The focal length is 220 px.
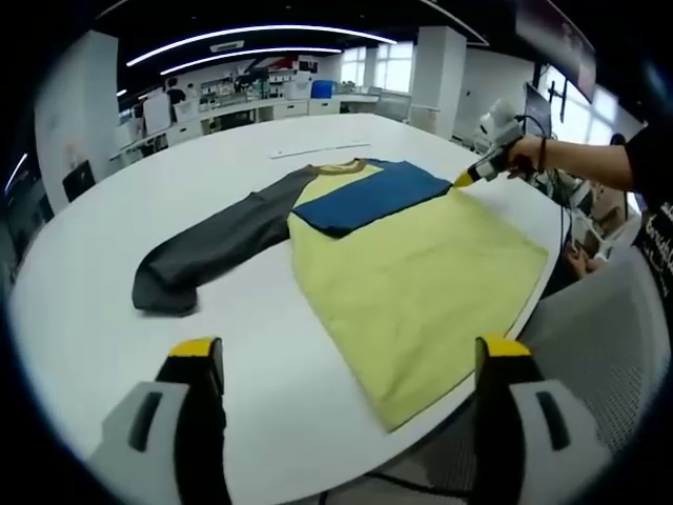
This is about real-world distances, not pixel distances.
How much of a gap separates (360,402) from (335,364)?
0.125 ft

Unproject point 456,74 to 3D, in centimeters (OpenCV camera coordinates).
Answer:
(226.5, -354.1, 306.0)

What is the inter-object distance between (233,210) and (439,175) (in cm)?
44.4

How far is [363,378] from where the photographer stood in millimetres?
155

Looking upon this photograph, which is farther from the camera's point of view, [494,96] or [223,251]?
[494,96]

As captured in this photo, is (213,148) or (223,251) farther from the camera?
(213,148)

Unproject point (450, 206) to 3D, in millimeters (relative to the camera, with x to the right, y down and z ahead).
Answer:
(188, -73, 363)

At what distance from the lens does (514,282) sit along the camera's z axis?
0.23m

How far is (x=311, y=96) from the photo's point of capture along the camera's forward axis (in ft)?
7.30

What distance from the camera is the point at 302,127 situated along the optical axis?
2.586ft

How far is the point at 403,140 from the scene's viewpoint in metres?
0.71

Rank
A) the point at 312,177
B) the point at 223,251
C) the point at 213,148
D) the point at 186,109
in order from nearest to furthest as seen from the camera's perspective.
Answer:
the point at 223,251 → the point at 312,177 → the point at 213,148 → the point at 186,109

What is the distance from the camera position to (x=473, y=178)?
35.9 centimetres

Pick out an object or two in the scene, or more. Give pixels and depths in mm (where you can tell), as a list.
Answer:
- brown collar [359, 164]: 462 mm
- thin pale strip [321, 149]: 555 mm
- round white desk [95, 274]

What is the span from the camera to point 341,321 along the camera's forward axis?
19.5 centimetres

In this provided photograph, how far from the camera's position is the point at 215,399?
2.50 inches

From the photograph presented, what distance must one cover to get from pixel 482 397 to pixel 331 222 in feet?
0.87

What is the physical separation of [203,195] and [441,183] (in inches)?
18.88
